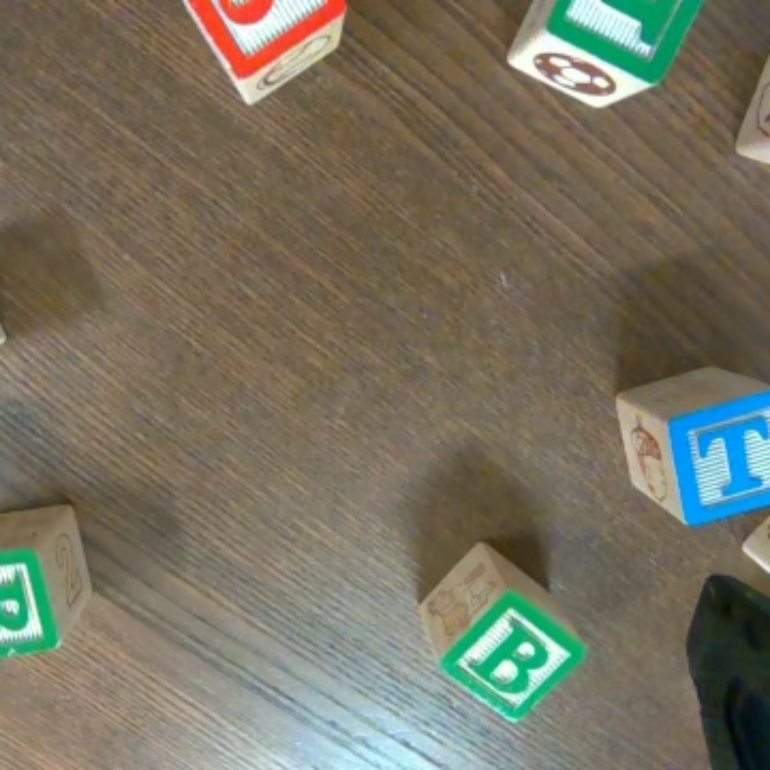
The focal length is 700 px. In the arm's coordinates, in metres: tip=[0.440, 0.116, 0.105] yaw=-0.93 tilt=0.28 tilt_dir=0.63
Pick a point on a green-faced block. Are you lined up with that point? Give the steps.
Green-faced block: pixel (9, 574)
Spot straight below the gripper: (302, 432)
Error right in the picture ≈ -0.077 m
Error up in the picture ≈ -0.033 m
Picture right, in the arm's axes = (cos(yaw), sin(yaw)) = (cos(-0.93), sin(-0.93)) = (0.598, -0.802)
Picture up, in the arm's axes = (-sin(yaw), cos(yaw)) = (0.802, 0.598)
Move = error right · picture right + error up · picture up = -0.077 · (0.598, -0.802) + (-0.033) · (0.802, 0.598) = (-0.073, 0.042) m
Target = tip + move = (0.440, 0.116) + (-0.073, 0.042) = (0.367, 0.158) m
Length of the move = √((-0.073)² + 0.042²) = 0.084 m
Lined up (within 0.02 m)? 0.084 ≥ 0.02, so no
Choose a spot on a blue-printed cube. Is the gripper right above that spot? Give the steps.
Blue-printed cube: pixel (706, 437)
Spot straight below the gripper: (302, 432)
Error right in the picture ≈ 0.103 m
Error up in the picture ≈ 0.007 m
Picture right, in the arm's axes = (cos(yaw), sin(yaw)) = (cos(-0.93), sin(-0.93)) = (0.598, -0.802)
Picture up, in the arm's axes = (-sin(yaw), cos(yaw)) = (0.802, 0.598)
Move = error right · picture right + error up · picture up = 0.103 · (0.598, -0.802) + 0.007 · (0.802, 0.598) = (0.067, -0.078) m
Target = tip + move = (0.440, 0.116) + (0.067, -0.078) = (0.507, 0.038) m
Length of the move = √(0.067² + (-0.078)²) = 0.103 m
Lined up (within 0.02 m)? 0.103 ≥ 0.02, so no
